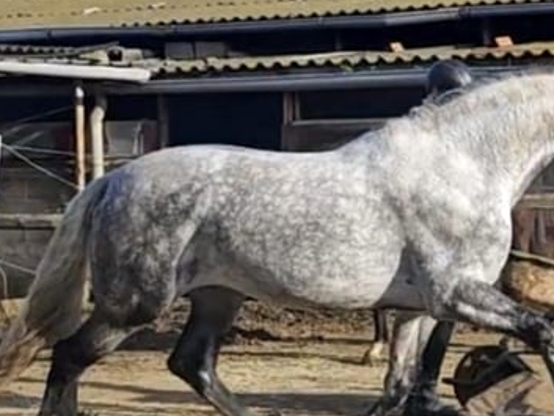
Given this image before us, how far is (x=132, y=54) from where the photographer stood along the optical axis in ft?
55.3

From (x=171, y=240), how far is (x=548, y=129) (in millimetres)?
1704

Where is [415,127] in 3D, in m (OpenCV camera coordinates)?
(0.60, -0.35, 7.31)

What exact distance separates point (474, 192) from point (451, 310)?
524 mm

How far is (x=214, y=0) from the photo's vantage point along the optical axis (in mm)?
20976

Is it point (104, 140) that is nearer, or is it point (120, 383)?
point (120, 383)

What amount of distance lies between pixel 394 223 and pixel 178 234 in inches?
37.0

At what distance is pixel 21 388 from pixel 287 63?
5244 millimetres

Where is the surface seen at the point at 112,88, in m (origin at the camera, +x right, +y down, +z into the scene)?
(-1.56, -1.13, 16.01)

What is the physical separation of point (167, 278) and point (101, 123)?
345 inches

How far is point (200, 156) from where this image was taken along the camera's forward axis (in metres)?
7.40

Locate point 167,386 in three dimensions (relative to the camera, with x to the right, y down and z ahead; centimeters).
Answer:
(-74, 120, 1127)

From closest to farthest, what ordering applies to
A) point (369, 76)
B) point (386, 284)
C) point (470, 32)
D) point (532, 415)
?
point (386, 284), point (532, 415), point (369, 76), point (470, 32)

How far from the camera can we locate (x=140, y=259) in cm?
731

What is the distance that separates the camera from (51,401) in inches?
305

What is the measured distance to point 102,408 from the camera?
9.96 metres

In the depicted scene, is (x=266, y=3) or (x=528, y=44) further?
(x=266, y=3)

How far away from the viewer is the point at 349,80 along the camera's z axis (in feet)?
48.7

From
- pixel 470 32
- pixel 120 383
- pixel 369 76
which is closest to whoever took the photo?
pixel 120 383

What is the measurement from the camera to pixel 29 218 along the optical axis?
981 cm

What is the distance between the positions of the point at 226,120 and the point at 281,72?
76.7 inches

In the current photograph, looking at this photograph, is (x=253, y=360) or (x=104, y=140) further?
(x=104, y=140)

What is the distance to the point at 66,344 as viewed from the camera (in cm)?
770
